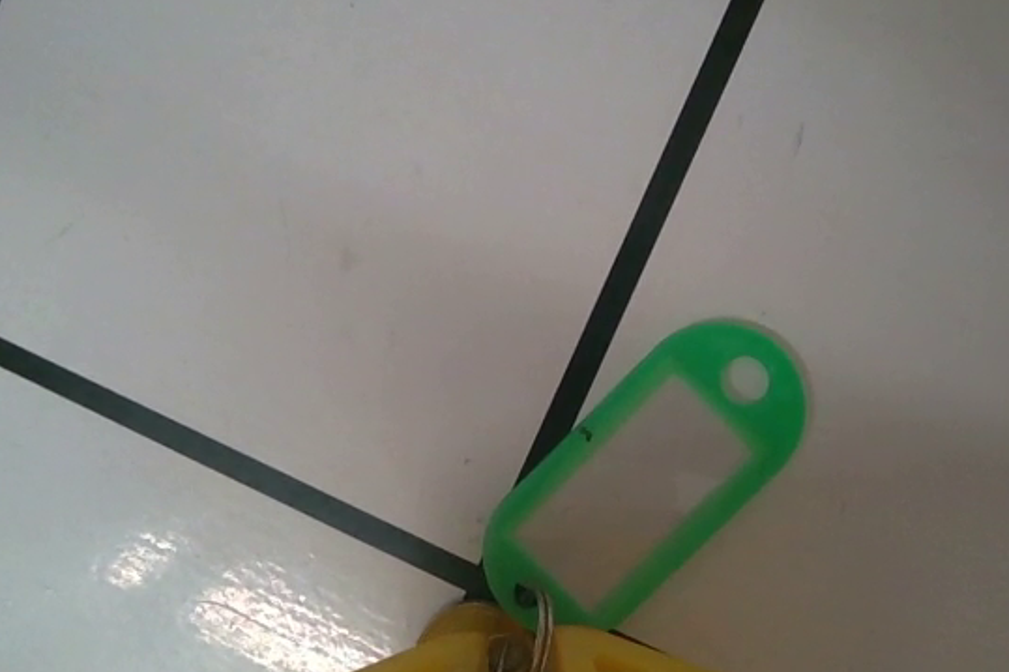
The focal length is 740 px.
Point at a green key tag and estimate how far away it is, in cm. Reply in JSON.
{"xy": [704, 418], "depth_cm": 9.6}
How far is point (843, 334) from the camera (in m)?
0.09
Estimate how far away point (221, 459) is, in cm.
10.4
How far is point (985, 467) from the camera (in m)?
0.09
